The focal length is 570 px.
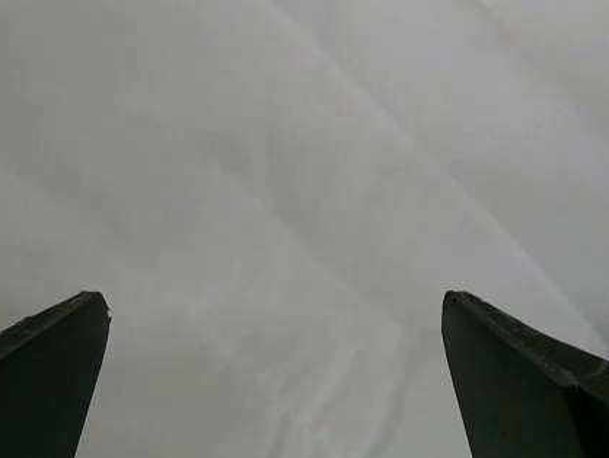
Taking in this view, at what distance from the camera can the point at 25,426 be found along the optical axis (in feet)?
0.347

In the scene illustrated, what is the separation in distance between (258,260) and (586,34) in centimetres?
27.2

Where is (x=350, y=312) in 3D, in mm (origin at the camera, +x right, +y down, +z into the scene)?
(24, 45, 305)

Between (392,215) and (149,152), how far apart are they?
13.4 centimetres

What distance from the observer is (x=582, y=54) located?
380 mm

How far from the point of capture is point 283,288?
30.1cm

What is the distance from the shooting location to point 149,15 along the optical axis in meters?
0.296

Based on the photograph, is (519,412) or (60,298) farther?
(60,298)

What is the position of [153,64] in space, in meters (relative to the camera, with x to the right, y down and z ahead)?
(-0.077, -0.084, 0.292)

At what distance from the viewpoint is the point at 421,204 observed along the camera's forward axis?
320mm

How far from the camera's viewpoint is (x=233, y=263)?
29.5 cm

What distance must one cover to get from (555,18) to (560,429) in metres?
0.362

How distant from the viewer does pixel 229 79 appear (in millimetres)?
303

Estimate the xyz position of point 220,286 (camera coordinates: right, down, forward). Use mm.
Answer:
(-43, 30, 291)

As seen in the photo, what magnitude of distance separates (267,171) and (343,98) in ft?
0.204

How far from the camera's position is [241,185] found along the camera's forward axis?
0.980 ft

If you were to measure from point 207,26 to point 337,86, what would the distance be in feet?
0.254

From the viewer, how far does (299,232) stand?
306mm

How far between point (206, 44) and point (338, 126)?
0.274 feet

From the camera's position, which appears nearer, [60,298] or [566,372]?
[566,372]

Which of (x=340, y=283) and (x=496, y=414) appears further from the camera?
(x=340, y=283)
